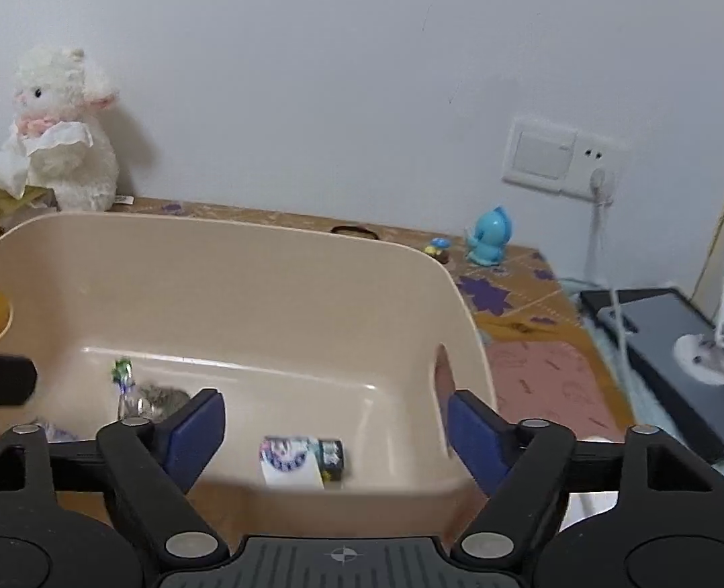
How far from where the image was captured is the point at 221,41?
1.798ft

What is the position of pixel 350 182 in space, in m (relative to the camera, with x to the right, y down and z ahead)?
(-0.014, -0.145, 0.646)

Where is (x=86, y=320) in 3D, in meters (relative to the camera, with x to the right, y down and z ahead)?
(-0.215, 0.022, 0.350)

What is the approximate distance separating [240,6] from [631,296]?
667 mm

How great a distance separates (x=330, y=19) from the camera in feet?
1.76

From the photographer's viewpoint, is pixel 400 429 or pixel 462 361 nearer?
pixel 462 361

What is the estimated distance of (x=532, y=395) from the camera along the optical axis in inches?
11.75

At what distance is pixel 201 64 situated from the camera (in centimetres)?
56.2

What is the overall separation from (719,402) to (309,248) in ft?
1.69

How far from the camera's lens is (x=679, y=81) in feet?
1.81

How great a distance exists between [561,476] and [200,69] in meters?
0.63

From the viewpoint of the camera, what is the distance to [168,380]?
0.35 meters

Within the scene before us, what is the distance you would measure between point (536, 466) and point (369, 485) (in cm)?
23.5

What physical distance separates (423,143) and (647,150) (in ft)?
1.07

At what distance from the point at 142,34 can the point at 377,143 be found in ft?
1.12

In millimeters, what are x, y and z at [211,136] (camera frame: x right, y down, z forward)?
(-195, -205, 612)

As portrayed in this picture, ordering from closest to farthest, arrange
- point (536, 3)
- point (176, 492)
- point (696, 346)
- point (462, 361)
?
point (176, 492) < point (462, 361) < point (536, 3) < point (696, 346)

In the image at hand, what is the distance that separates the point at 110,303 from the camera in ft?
1.14

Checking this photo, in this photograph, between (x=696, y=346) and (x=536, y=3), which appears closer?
(x=536, y=3)

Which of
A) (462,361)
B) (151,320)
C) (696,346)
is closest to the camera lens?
(462,361)

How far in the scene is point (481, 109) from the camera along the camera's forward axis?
59.2cm

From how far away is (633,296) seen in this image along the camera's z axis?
2.195 feet

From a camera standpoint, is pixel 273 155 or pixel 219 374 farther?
pixel 273 155
